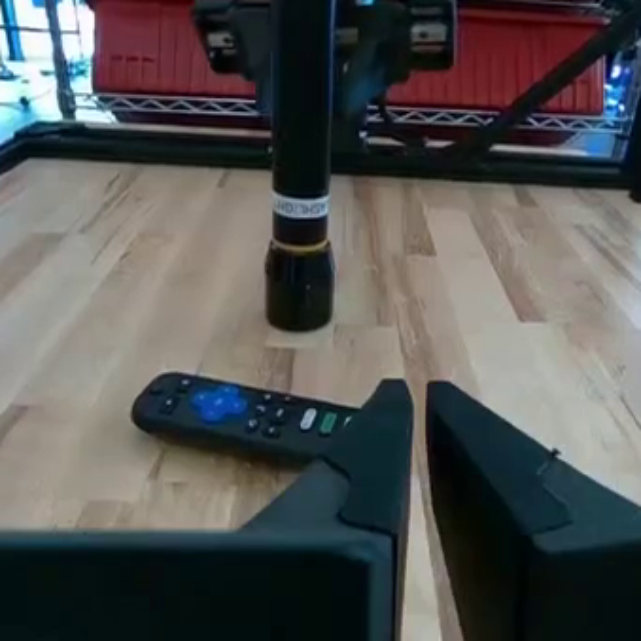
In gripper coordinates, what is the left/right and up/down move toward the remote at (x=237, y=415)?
3.1 in left, 4.4 in down
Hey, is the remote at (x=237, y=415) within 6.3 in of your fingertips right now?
no
